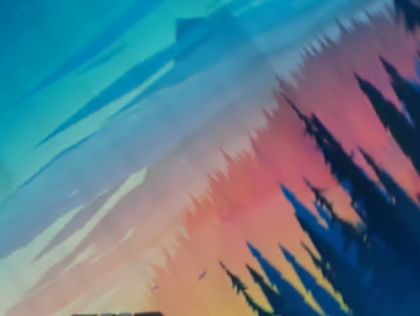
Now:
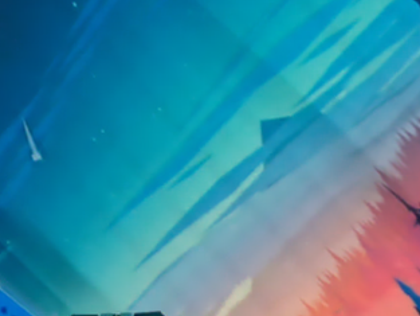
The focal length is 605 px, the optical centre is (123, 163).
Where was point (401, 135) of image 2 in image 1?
[306, 49]
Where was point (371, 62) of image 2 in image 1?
out of view
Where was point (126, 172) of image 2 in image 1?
[42, 51]
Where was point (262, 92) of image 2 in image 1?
out of view
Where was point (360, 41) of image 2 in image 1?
out of view
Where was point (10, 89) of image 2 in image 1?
out of view
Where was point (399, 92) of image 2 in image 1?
[310, 7]
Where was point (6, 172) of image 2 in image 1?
out of view
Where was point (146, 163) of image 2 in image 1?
[62, 44]
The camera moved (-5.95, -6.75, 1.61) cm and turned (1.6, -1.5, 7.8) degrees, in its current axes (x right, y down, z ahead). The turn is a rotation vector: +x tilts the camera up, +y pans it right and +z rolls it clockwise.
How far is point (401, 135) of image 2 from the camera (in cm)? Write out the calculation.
Same point in image 1: (306, 49)
Lens distortion: small
Without the rotation = (306, 49) rotated by (-1.6, 1.5, -7.8) degrees = (306, 41)
Disparity in x = 306 - 401 = -95 px
Pixels from centre = 306 - 123 = 183 px
Depth = (focal length × move right - pixels from centre × move ahead) / disparity = (605 × (-5.95) - 183 × 1.61) / (-95) = (-3599.75 - 294.63) / (-95) = -3894.38 / (-95) = 41.0 cm
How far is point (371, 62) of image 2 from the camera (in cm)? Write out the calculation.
Same point in image 1: out of view, so can't triangulate
Depth by eye ≈ 41.6 cm
